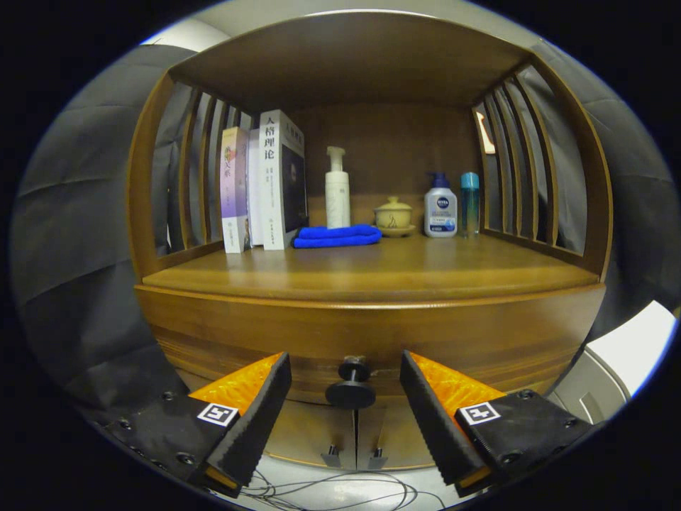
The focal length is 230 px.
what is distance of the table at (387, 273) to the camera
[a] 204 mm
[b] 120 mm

[a]

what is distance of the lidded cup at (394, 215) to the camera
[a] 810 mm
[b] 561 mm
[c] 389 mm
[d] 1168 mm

[c]

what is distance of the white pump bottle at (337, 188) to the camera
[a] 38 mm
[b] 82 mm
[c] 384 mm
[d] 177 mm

[c]

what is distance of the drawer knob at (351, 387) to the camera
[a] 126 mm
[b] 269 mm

[a]

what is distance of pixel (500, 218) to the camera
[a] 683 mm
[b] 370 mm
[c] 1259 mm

[b]

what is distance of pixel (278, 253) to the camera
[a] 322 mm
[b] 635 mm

[a]

